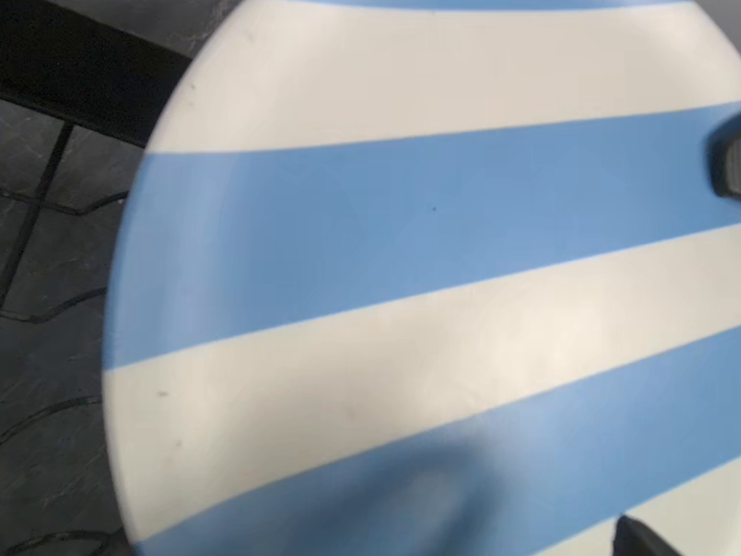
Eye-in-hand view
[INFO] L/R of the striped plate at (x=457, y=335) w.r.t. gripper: right
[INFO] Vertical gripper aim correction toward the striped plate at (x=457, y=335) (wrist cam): up
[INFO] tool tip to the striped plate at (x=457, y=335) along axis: 3 centimetres
